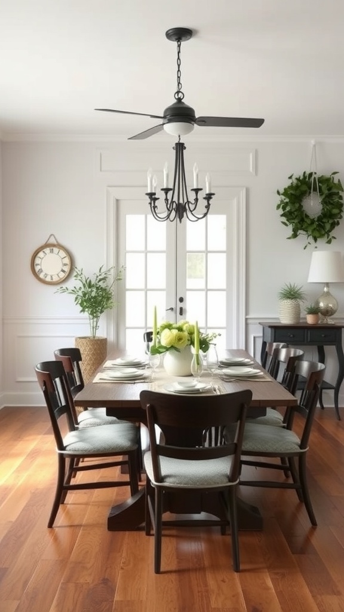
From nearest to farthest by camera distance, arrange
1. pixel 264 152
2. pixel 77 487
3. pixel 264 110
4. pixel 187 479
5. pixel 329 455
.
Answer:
pixel 187 479, pixel 77 487, pixel 329 455, pixel 264 110, pixel 264 152

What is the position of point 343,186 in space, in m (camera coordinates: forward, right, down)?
(5.92, 1.81, -1.26)

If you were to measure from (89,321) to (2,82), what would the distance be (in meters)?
2.48

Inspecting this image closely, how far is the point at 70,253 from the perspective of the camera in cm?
590

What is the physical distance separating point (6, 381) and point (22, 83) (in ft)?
10.1

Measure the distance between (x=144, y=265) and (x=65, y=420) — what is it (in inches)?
70.7

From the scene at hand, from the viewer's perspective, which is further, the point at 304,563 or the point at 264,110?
the point at 264,110

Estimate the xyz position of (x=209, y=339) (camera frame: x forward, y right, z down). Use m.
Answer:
(3.42, 0.23, 0.21)

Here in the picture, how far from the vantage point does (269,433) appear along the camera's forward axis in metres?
3.18

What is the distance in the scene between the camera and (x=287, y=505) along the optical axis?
10.8ft

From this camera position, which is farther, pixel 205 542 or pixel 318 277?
pixel 318 277

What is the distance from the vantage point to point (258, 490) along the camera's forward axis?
354 cm

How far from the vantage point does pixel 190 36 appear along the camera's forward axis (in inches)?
133

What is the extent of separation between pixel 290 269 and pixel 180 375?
2924 millimetres

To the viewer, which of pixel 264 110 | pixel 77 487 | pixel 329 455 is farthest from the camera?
pixel 264 110

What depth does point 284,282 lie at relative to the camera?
5938 mm

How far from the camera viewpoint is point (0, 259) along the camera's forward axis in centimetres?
585

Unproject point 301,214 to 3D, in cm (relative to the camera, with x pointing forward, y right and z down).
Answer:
(577, 133, -94)

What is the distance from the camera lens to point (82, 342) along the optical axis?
5.45m

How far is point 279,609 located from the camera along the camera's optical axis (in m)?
2.22

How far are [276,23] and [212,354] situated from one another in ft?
6.97

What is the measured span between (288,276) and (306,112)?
1.68 metres

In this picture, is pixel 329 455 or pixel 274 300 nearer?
pixel 329 455
